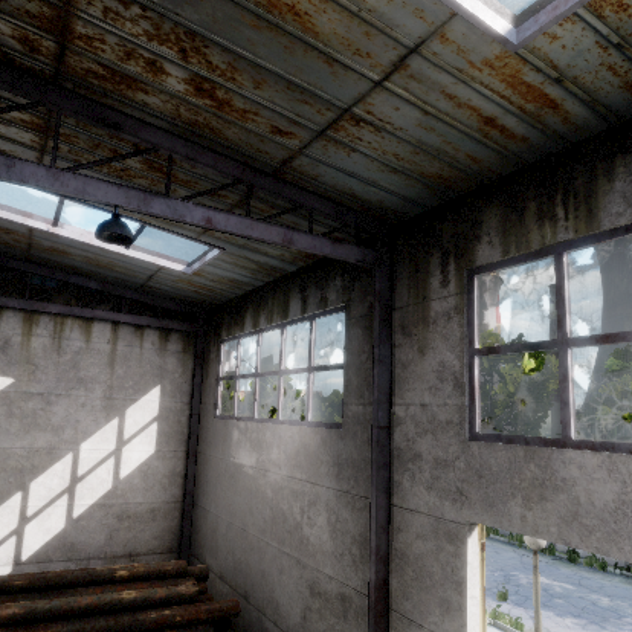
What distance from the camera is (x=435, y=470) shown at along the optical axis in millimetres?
6251

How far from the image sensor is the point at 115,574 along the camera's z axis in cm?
840

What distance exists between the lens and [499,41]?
4251 mm

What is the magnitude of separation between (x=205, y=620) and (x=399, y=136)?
855 centimetres

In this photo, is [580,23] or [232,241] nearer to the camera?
[580,23]

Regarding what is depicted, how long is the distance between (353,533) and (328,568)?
0.90 metres

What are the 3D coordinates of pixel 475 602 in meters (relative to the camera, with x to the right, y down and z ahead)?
(1.78, 3.27, 5.67)

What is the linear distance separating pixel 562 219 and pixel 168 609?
852 cm

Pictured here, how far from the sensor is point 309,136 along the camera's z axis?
5.71 m

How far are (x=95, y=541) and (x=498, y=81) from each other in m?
12.5

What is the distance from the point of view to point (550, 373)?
1123 inches

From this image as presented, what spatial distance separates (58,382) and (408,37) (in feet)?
36.1

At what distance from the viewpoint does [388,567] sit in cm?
663

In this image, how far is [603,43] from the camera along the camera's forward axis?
4262mm

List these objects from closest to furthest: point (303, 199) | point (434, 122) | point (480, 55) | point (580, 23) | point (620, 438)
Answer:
point (580, 23) < point (480, 55) < point (434, 122) < point (303, 199) < point (620, 438)

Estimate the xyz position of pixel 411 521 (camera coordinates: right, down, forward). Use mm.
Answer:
(1211, 2688, 6443)

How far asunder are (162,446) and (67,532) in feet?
10.0

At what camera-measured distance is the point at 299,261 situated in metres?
9.51

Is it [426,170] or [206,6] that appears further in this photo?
[426,170]

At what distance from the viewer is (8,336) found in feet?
36.4

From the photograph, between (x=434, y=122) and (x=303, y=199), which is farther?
(x=303, y=199)

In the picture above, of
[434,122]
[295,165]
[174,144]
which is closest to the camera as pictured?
[434,122]

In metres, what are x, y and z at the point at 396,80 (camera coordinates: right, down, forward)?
(0.71, -2.19, 4.78)
